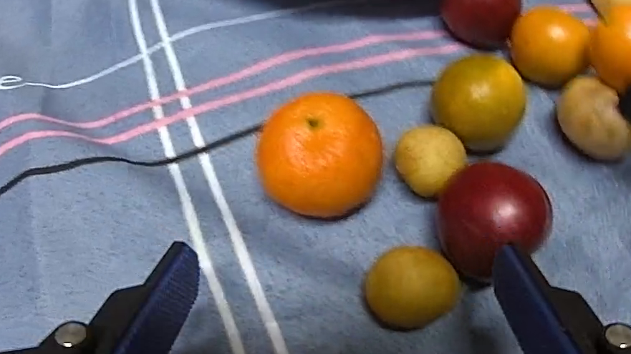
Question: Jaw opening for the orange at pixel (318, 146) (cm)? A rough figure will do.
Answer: About 4 centimetres

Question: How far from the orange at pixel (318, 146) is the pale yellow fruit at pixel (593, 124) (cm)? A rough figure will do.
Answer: About 11 centimetres

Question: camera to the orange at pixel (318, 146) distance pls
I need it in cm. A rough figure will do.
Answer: About 14 centimetres

